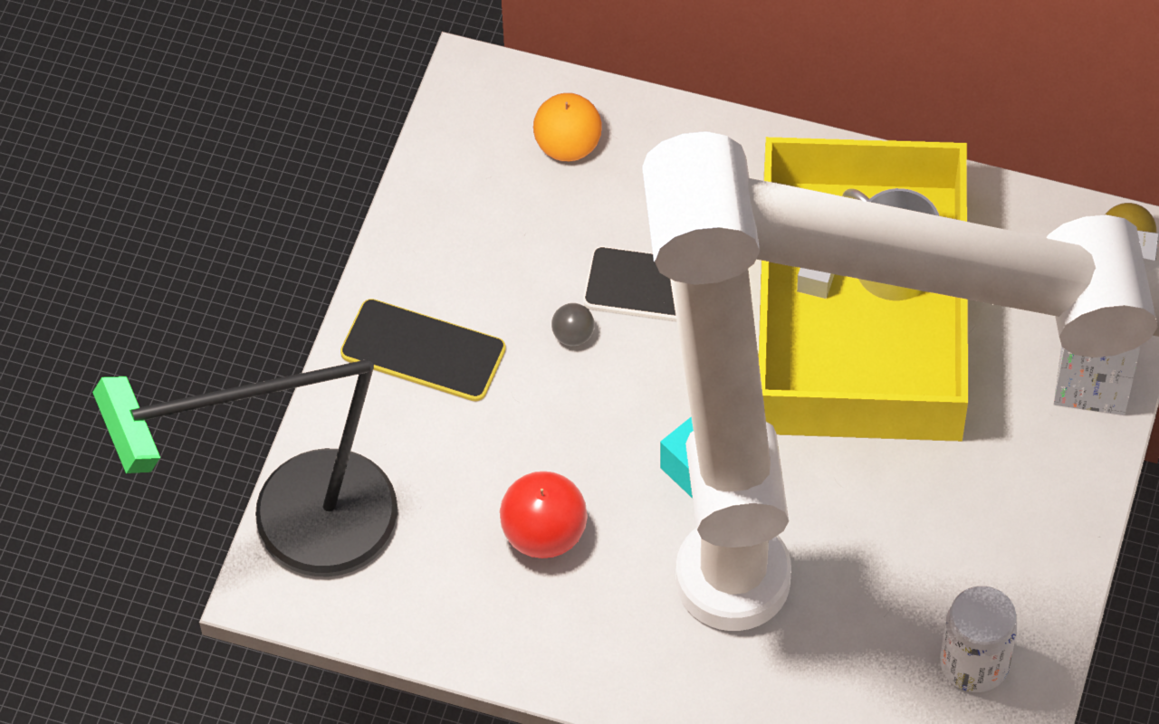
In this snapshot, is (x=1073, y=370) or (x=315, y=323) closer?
(x=1073, y=370)

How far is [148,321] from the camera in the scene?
4.47m

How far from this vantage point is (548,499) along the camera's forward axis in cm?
326.1

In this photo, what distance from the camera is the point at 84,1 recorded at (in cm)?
473.3

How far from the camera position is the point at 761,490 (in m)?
3.08

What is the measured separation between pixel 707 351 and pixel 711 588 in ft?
1.45

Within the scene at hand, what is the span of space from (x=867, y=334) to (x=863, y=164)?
0.18 m

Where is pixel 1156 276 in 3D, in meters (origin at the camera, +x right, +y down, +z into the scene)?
(0.484, -0.072, 2.911)

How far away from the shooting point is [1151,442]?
429.4 cm

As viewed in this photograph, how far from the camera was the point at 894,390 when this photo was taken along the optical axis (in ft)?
11.16

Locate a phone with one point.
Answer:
(424, 349)

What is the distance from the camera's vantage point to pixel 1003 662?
3.19 m

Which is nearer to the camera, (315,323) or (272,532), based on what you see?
(272,532)

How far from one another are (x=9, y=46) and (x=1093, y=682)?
1.69 m

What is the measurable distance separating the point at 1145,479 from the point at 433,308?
1223 millimetres

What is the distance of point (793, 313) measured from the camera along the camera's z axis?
3.45m

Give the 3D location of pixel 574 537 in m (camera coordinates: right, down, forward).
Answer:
(-0.005, 0.165, 3.276)

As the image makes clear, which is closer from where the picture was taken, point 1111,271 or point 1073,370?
point 1111,271
